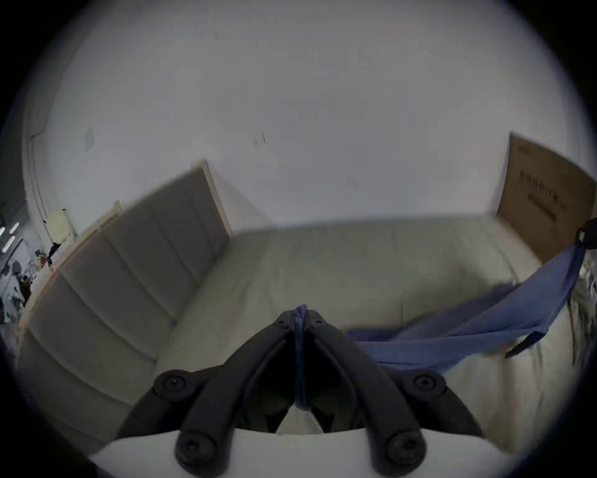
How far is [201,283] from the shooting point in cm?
55.1

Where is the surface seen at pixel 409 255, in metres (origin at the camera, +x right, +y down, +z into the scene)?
(0.347, 0.047, 0.487)

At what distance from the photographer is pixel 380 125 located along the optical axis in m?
0.501

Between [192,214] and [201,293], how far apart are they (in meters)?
0.280

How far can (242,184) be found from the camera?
0.696 meters

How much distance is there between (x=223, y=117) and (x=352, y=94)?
1.569 feet

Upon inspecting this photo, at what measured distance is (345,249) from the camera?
0.568 metres

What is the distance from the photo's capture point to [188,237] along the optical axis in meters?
0.537

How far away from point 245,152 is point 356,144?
418 mm

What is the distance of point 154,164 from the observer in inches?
25.63

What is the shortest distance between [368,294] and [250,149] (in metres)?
0.635

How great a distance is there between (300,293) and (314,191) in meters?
0.413

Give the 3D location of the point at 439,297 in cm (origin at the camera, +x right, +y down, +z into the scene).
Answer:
(35.7, 14.5, 34.2)

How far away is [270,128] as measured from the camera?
557 millimetres

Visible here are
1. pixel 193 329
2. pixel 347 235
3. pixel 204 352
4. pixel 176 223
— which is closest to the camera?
pixel 204 352

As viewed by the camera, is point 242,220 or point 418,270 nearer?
point 418,270

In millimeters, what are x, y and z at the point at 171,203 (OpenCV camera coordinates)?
(-406, -115, 465)

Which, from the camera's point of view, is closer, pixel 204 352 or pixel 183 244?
pixel 204 352

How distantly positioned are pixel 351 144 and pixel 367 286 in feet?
1.579

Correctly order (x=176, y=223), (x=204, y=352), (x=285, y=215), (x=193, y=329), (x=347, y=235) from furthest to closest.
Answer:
(x=285, y=215) → (x=347, y=235) → (x=176, y=223) → (x=193, y=329) → (x=204, y=352)

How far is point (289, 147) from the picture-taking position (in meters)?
0.594

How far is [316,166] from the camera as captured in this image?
627 mm

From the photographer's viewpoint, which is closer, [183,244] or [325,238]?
[183,244]
